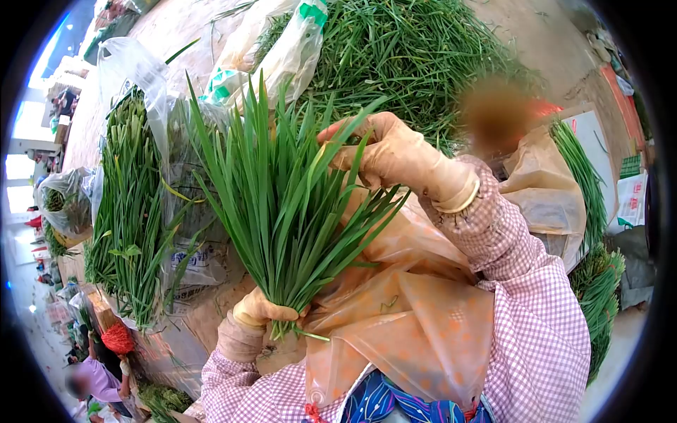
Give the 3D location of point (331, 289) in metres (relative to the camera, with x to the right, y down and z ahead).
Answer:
(-0.001, 0.109, 0.299)

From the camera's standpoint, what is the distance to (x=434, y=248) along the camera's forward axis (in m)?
0.355

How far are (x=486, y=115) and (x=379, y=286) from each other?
0.708m

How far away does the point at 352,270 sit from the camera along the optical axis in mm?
309

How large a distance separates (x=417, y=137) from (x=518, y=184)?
0.304 metres

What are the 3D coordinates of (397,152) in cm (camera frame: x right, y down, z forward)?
(5.8, -5.5, 18.3)

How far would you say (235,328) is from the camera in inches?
11.61

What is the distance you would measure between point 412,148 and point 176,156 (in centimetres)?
34.5

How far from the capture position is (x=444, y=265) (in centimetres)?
30.0

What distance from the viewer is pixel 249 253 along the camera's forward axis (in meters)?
0.242

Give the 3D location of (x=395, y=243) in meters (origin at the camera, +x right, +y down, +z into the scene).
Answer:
(0.110, 0.051, 0.364)

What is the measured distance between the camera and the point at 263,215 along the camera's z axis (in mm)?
232

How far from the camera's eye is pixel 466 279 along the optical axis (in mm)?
281

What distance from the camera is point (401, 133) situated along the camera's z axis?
0.601ft

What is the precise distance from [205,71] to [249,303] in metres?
1.051

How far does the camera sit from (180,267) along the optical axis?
1.017 ft
